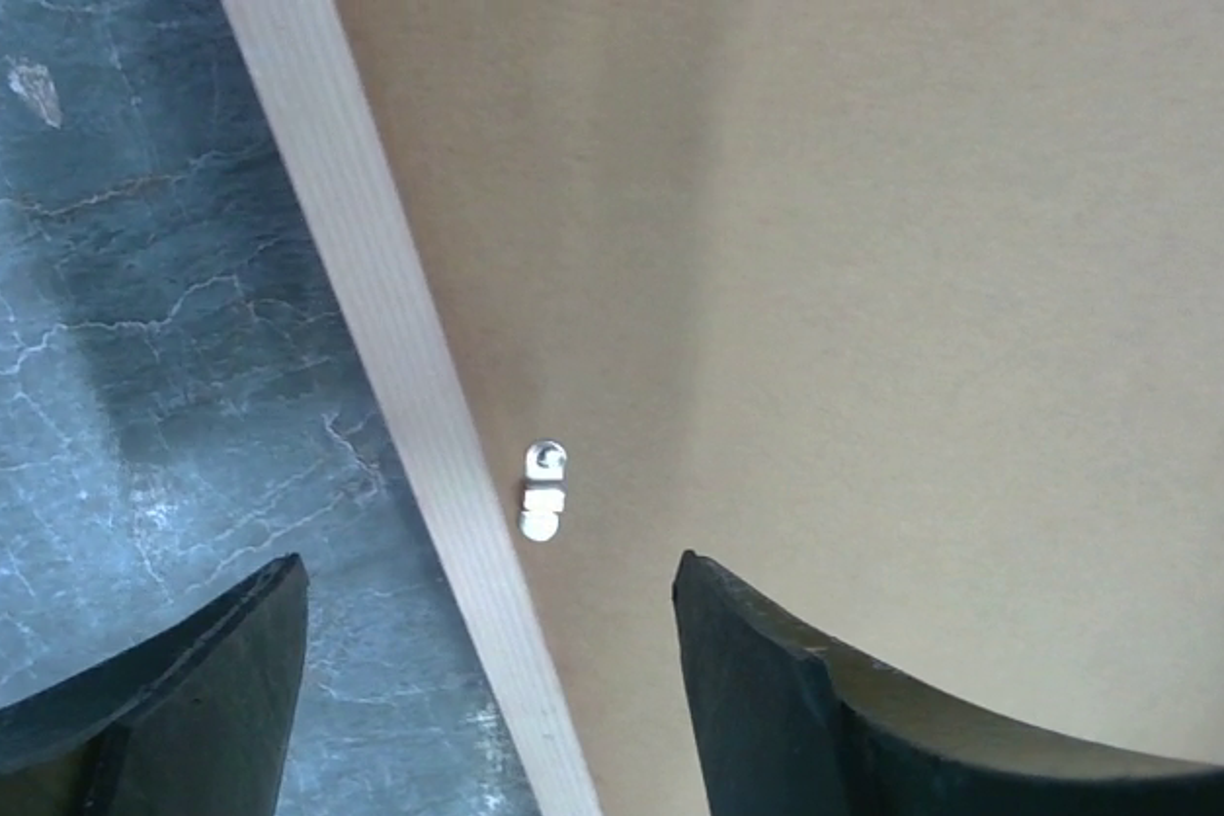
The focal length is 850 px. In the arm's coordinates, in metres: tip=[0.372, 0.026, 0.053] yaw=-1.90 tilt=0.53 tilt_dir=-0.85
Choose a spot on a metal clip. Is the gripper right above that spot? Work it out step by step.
Metal clip: pixel (543, 457)
Going straight down, the gripper lands at: (447, 491)
Gap right in the image ≈ 0.023 m
Gap up in the image ≈ 0.004 m
Image right, in the arm's axes = (cos(yaw), sin(yaw)) = (cos(-1.90), sin(-1.90)) = (-0.323, -0.946)
Image up, in the arm's axes = (-sin(yaw), cos(yaw)) = (0.946, -0.323)
Move = gap right × image right + gap up × image up = 0.023 × (-0.323, -0.946) + 0.004 × (0.946, -0.323) = (-0.004, -0.023) m
Target = tip + move = (0.372, 0.026) + (-0.004, -0.023) = (0.368, 0.003) m
Distance to move = √((-0.004)² + (-0.023)²) = 0.023 m
Lined up (within 0.02 m)? 0.023 ≥ 0.02, so no
